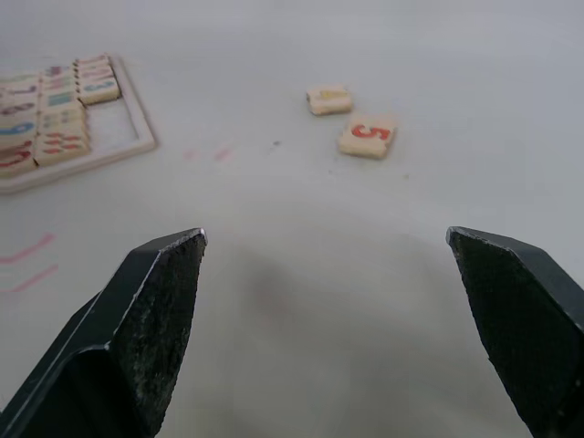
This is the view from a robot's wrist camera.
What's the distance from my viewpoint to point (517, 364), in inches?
2.8 in.
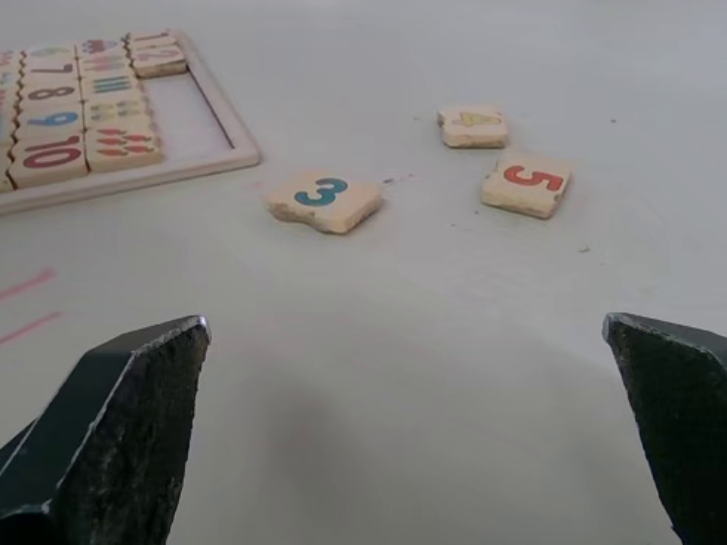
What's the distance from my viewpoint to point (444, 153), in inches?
10.5 in.
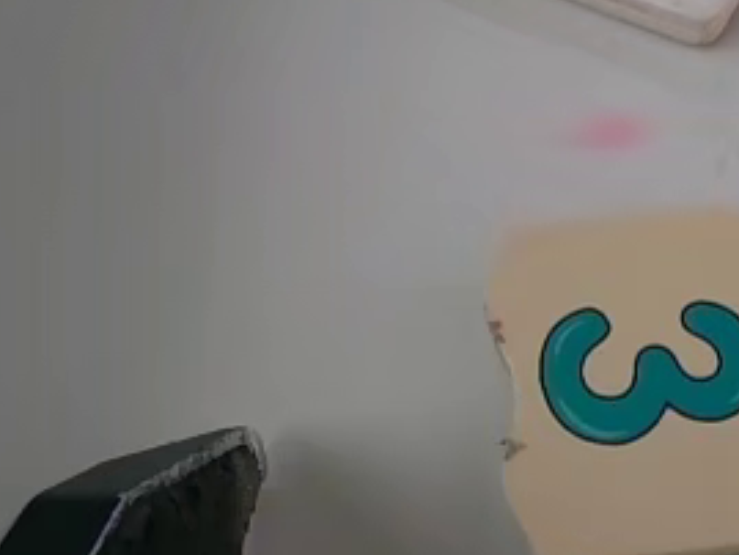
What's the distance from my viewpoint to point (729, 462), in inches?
3.8 in.
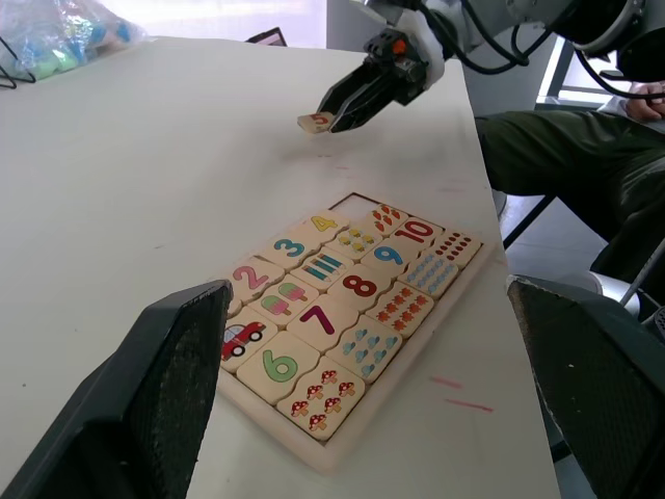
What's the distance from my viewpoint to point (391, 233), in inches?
11.9 in.
